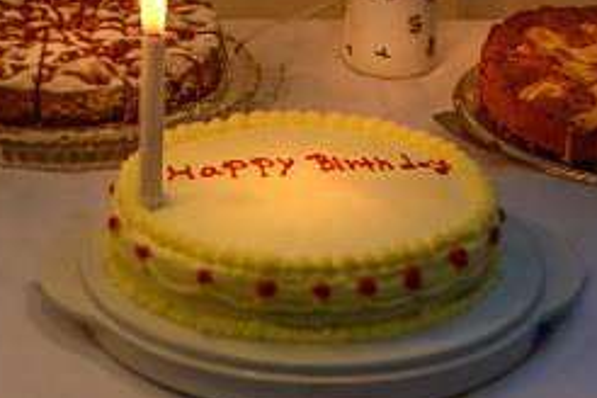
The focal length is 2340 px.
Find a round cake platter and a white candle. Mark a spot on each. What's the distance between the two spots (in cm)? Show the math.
Round cake platter: pixel (319, 365), depth: about 143.9 cm
White candle: pixel (151, 120), depth: about 152.9 cm
Difference in the image plane: about 17.9 cm
Depth difference = 152.9 - 143.9 = 9.0 cm
Distance = sqrt(difference in the image plane^2 + depth difference^2) = sqrt(17.9^2 + 9.0^2) = 20.0 cm
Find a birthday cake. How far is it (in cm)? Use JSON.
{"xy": [304, 229], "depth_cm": 150.8}
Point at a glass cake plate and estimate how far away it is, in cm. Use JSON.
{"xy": [59, 139], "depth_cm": 175.1}
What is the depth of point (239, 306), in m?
1.466
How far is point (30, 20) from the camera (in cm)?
191.2
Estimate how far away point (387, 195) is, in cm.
155.5
